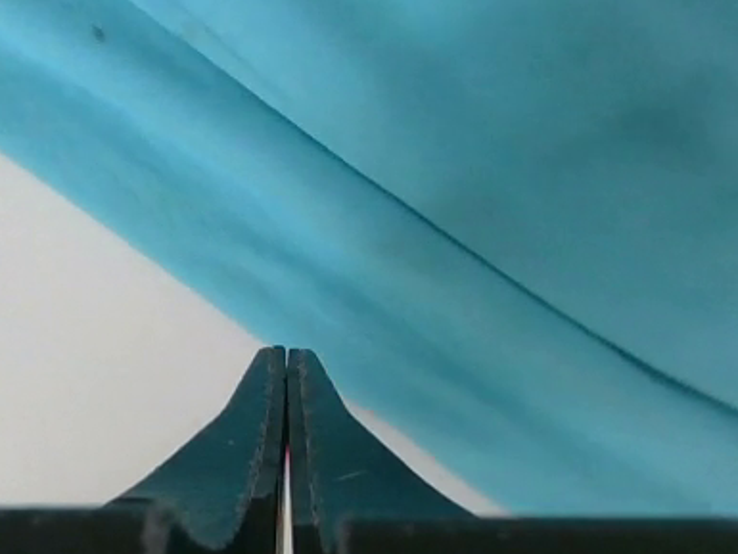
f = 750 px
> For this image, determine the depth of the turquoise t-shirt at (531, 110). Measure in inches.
6.4
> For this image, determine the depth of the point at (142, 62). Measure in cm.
16.5
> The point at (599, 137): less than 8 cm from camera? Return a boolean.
false
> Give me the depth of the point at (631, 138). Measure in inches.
6.3
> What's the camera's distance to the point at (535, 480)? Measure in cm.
19.8
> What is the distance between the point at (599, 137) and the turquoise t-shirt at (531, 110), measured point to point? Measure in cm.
1.5
